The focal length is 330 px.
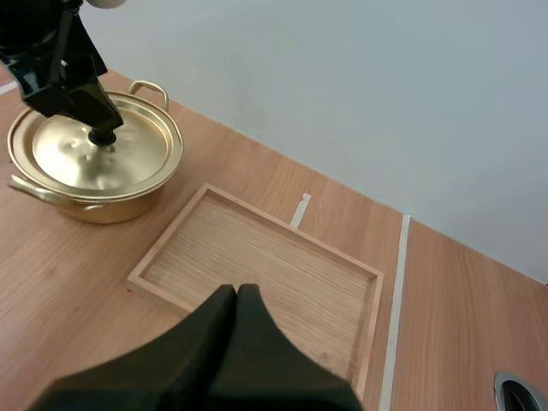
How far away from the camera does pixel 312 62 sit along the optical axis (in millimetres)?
426

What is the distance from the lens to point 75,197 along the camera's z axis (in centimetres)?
30.2

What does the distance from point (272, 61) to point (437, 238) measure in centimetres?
37.1

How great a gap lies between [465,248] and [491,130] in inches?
8.29

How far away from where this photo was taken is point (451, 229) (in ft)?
1.734

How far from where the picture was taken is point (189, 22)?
0.448 metres

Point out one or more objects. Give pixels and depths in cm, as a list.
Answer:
- table (445, 283): 47.6 cm
- wooden tray (258, 258): 40.2 cm

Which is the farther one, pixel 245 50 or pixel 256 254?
pixel 245 50

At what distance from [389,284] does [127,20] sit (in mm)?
528

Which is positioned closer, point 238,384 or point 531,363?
point 238,384

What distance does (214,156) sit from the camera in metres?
0.497

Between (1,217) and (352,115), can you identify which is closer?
(1,217)

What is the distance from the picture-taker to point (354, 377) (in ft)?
1.124

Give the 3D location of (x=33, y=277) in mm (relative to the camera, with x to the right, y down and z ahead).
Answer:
(-238, 68, 322)

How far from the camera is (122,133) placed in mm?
372

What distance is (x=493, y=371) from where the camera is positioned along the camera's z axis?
0.409 metres

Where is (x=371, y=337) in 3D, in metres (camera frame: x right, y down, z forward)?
(0.105, 0.142, 0.363)

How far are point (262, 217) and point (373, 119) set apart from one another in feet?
0.662
